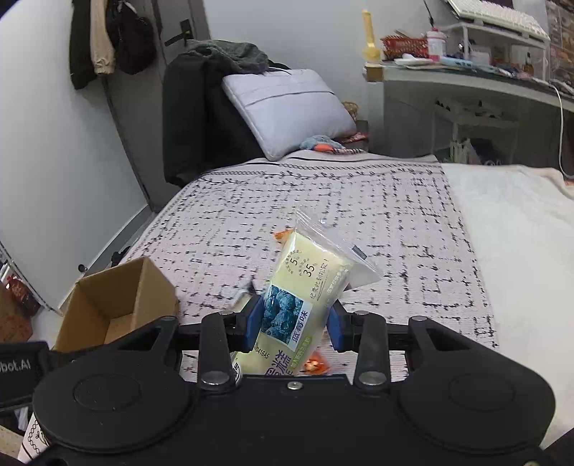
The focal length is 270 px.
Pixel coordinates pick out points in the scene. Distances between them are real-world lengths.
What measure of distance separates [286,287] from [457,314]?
0.240m

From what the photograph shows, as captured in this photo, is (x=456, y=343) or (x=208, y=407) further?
(x=456, y=343)

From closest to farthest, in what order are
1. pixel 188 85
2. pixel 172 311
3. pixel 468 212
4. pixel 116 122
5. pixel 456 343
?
1. pixel 456 343
2. pixel 172 311
3. pixel 468 212
4. pixel 188 85
5. pixel 116 122

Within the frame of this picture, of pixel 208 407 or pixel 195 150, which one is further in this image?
pixel 195 150

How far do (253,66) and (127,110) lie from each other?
98.4 cm

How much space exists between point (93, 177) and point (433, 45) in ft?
5.275

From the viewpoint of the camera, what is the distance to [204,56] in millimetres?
568

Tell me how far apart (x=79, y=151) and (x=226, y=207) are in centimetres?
117.9

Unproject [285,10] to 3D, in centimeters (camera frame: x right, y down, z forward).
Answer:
(-3.5, -83.8, 73.2)

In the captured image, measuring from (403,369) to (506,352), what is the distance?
13.0 cm

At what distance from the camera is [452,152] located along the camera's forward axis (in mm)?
681

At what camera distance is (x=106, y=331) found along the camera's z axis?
0.335 m

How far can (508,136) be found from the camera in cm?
68.6

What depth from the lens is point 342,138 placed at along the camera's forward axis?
0.790 metres

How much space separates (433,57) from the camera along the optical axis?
1.664 ft

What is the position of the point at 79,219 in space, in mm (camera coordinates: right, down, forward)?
(-1131, -89, 1074)

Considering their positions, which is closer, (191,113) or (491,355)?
(491,355)

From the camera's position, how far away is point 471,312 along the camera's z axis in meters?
0.259

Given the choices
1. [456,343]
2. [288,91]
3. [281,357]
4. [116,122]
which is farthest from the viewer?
[116,122]

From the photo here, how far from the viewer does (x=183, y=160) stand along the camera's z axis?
64.1cm

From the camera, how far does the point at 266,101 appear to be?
2.105 ft

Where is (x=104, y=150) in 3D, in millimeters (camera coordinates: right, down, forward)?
(-1085, -491, 1188)

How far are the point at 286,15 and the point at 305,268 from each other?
103.7 centimetres
